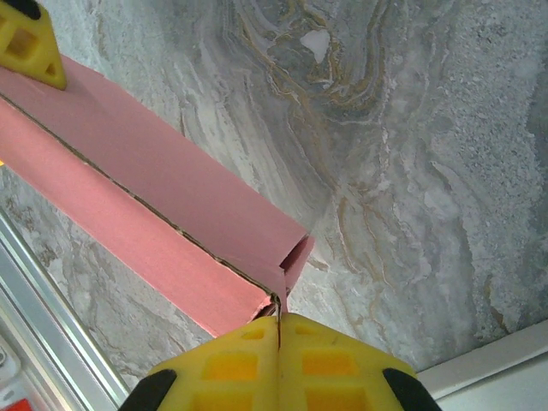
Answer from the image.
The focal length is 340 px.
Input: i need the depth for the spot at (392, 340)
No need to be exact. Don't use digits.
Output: two hundred twenty-nine millimetres
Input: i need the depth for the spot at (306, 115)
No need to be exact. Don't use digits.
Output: two hundred twenty-nine millimetres
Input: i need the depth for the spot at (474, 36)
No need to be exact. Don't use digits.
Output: two hundred two millimetres
